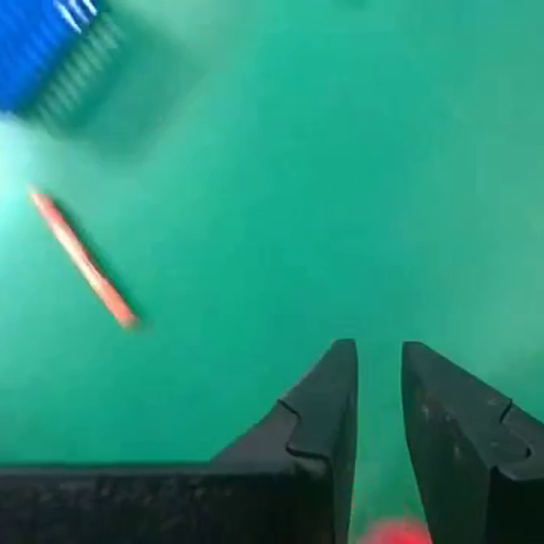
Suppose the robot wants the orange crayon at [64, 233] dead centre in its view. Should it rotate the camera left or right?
left
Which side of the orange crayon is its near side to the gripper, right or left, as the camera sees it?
right
